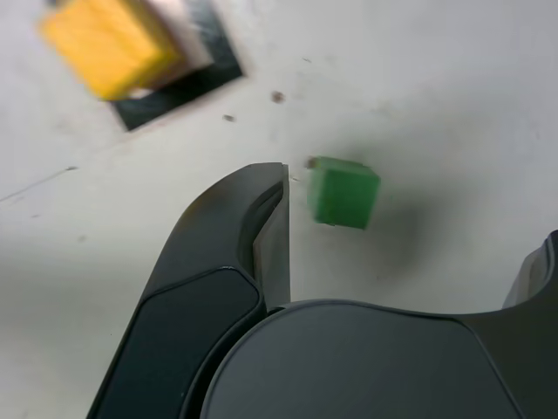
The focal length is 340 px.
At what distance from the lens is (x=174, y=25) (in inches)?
9.16

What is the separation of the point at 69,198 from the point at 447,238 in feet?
1.059

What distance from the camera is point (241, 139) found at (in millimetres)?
262

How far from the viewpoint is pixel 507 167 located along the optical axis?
0.931 ft

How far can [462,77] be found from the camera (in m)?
0.257

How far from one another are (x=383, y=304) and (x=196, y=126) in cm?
23.3

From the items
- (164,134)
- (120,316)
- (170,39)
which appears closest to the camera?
(170,39)

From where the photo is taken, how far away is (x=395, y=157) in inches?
10.84

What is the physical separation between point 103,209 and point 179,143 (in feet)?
0.277

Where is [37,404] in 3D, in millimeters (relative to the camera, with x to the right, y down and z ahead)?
(-240, 196, 340)

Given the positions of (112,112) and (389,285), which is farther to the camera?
(389,285)

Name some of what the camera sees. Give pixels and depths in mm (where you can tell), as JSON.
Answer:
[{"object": "green cube", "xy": [344, 191]}, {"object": "blurred yellow cube", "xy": [107, 45], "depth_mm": 177}]

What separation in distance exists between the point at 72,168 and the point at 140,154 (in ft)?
0.178

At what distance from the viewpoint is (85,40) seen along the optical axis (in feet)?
0.574

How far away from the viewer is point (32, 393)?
0.335 metres

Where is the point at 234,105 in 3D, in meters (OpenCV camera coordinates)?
(-0.031, -0.078, 0.253)

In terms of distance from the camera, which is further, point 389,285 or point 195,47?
point 389,285

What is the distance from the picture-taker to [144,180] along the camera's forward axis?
269 mm
